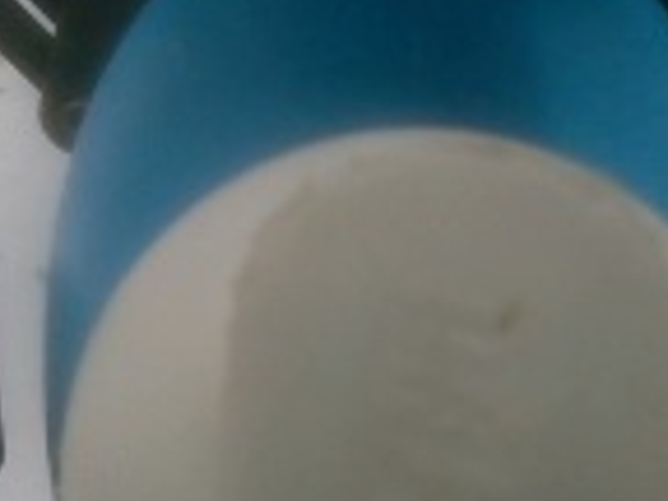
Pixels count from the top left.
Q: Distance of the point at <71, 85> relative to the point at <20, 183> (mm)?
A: roughly 253 millimetres
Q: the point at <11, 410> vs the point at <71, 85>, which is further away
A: I think the point at <11, 410>.
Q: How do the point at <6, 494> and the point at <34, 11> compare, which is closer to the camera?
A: Should be the point at <34, 11>.
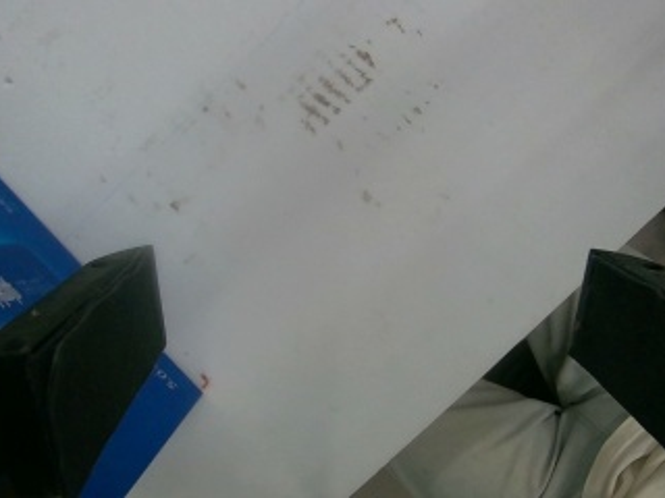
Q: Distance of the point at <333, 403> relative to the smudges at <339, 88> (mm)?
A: roughly 240 millimetres
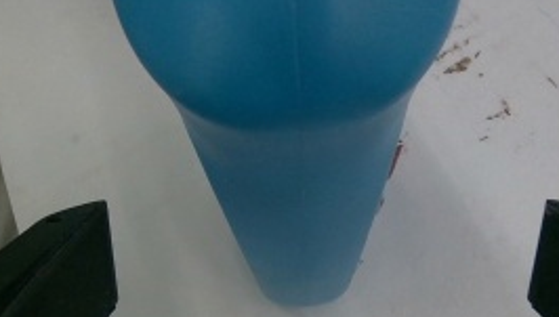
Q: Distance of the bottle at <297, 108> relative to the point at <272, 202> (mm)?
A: roughly 31 millimetres
